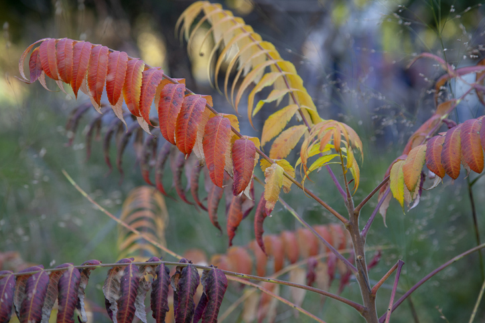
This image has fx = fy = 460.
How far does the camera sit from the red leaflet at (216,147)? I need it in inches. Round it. 19 inches
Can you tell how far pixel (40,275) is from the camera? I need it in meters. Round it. 0.48 meters
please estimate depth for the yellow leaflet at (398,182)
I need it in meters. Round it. 0.51 meters
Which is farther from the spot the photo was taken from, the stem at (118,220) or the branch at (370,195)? The stem
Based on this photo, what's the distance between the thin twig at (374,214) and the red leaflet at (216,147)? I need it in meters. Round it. 0.22 meters
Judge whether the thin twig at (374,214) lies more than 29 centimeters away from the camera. Yes
